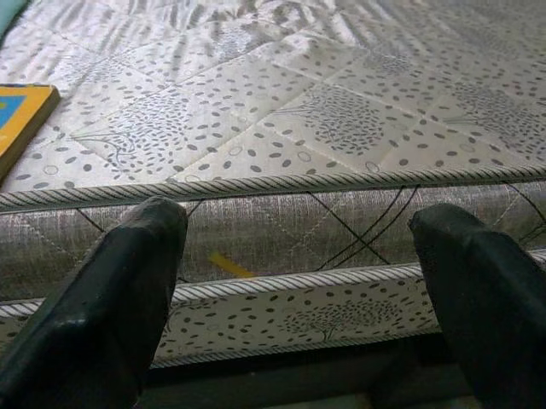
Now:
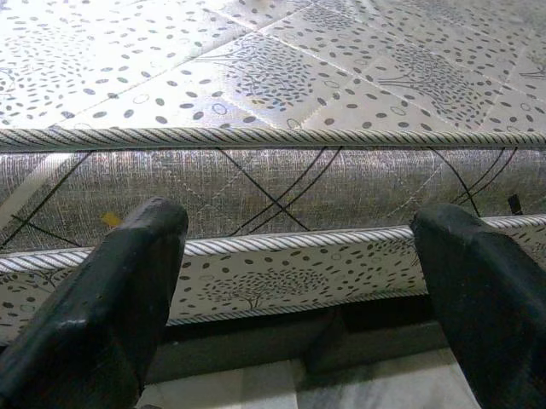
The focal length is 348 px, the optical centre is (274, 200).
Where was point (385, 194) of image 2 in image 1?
hidden
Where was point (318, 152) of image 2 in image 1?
[397, 191]
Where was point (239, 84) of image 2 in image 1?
[317, 133]
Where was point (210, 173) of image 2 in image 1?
[302, 215]
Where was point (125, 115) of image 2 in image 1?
[225, 166]
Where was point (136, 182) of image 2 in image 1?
[240, 225]
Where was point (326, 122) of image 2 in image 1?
[400, 163]
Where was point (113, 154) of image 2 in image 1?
[220, 201]
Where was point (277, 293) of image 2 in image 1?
[351, 324]
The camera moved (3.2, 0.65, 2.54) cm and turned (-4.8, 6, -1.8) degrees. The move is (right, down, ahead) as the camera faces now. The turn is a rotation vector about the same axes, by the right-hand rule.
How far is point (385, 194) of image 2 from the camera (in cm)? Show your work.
Same point in image 1: hidden, so can't triangulate
Depth by eye: about 24.0 cm
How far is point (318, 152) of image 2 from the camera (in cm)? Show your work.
Same point in image 1: (397, 191)
Lens distortion: small
Corrected for the turn = (397, 191) rotated by (4.8, -6, 1.8) degrees = (358, 166)
Disparity in x = 358 - 318 = 40 px
Pixels from centre = 358 - 274 = 84 px
Depth = (focal length * move right - pixels from centre * move ahead) / disparity = (348 * 3.2 - 84 * 2.54) / 40 = (1113.6 - 213.36) / 40 = 900.24 / 40 = 22.5 cm
